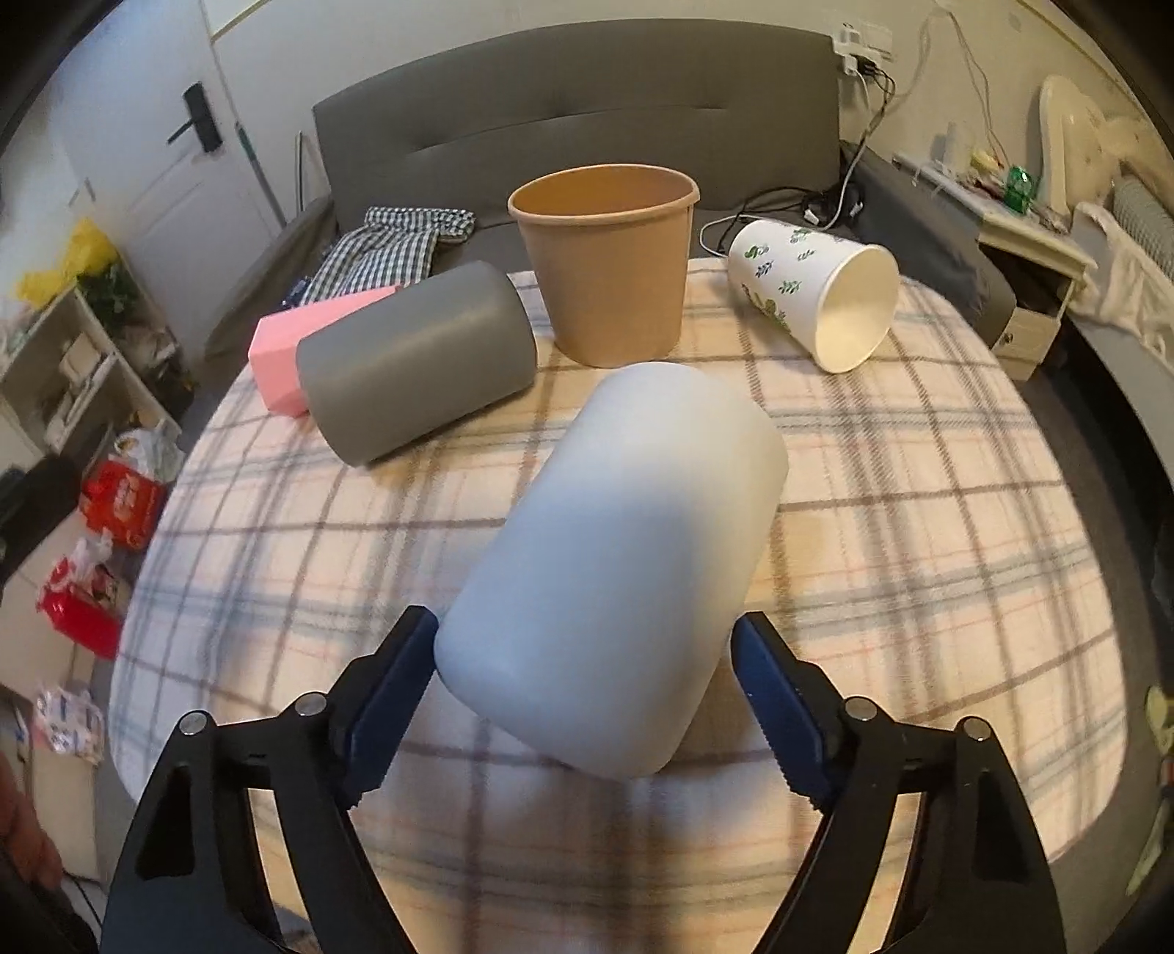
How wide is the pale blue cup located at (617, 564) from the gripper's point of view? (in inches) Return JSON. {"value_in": 2.5}
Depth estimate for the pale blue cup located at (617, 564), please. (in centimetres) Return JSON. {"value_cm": 9.6}
